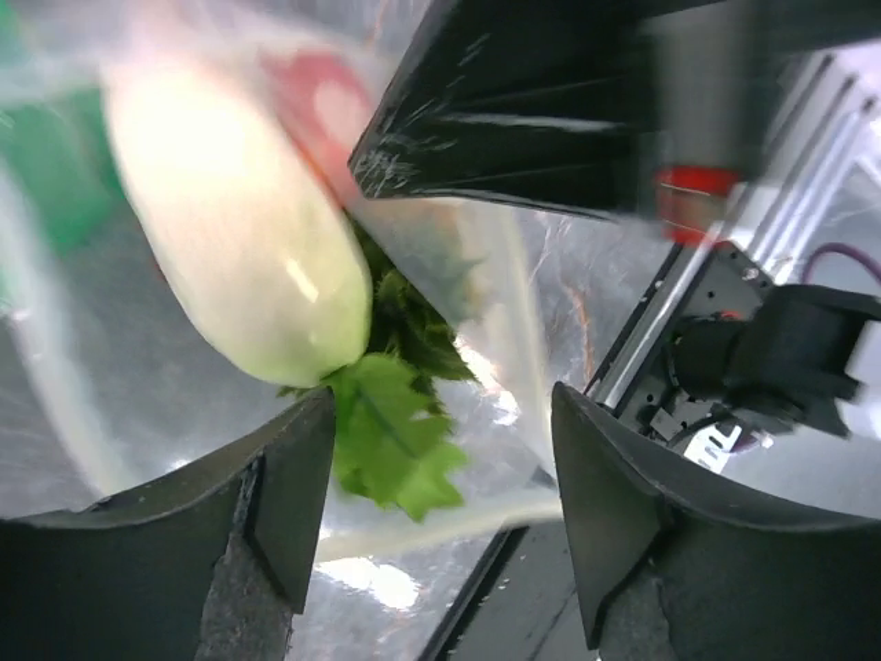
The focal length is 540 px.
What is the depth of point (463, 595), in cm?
39.2
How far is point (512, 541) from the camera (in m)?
0.402
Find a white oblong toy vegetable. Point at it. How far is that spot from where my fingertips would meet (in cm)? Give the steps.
Where the fingertips would meet: at (442, 400), depth ≈ 14.9 cm
White oblong toy vegetable: at (258, 255), depth ≈ 15.2 cm
Ahead = object depth - fingertip depth = 15.2 - 14.9 = 0.3 cm
Right of the fingertips ≈ -5.2 cm
Down from the fingertips ≈ -4.0 cm
Straight-line distance = sqrt(ahead^2 + right^2 + down^2) = sqrt(0.3^2 + (-5.2)^2 + (-4.0)^2) = 6.6 cm
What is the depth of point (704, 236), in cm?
10.7
